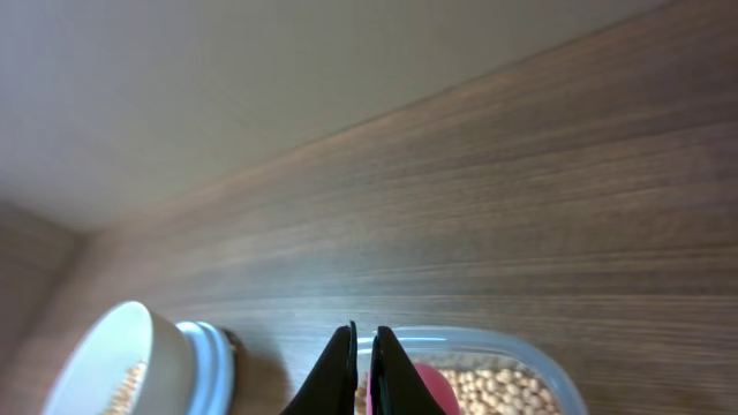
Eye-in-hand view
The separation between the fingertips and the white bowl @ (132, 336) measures 42.5 cm.
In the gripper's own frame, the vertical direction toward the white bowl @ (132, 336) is down.
